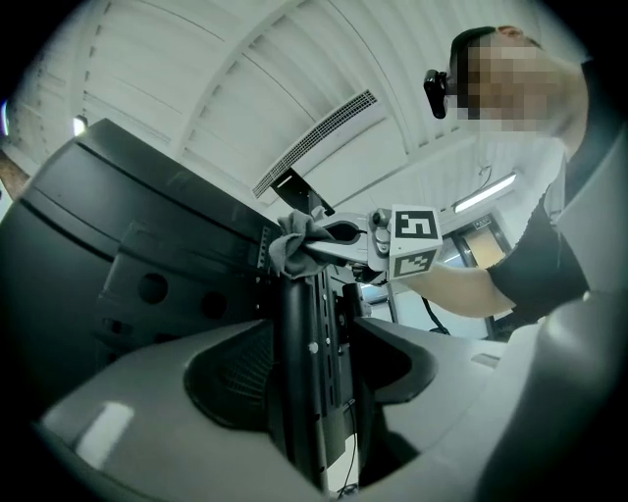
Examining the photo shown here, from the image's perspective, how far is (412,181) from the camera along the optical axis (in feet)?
5.659

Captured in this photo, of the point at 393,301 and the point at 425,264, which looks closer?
the point at 425,264

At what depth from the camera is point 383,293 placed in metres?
2.996

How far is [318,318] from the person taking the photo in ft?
0.893

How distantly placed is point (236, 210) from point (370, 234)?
31.2 cm

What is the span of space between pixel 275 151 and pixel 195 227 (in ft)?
4.674

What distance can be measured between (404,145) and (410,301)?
2724 millimetres

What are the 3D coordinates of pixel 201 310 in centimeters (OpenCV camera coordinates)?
(-12.0, 6.6, 13.0)

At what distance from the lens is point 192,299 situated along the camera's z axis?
0.128 m

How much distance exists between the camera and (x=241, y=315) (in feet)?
0.544

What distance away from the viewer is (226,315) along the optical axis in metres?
0.150

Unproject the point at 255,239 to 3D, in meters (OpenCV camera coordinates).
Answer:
(-0.138, -0.022, 0.338)

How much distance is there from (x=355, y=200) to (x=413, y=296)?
2313 mm

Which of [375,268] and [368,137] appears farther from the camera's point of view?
[368,137]

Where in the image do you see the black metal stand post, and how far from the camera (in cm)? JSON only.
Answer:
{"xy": [297, 363], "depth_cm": 15.2}

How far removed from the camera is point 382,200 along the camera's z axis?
204.3cm

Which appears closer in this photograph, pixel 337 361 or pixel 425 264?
pixel 425 264

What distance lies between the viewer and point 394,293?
9.319 ft
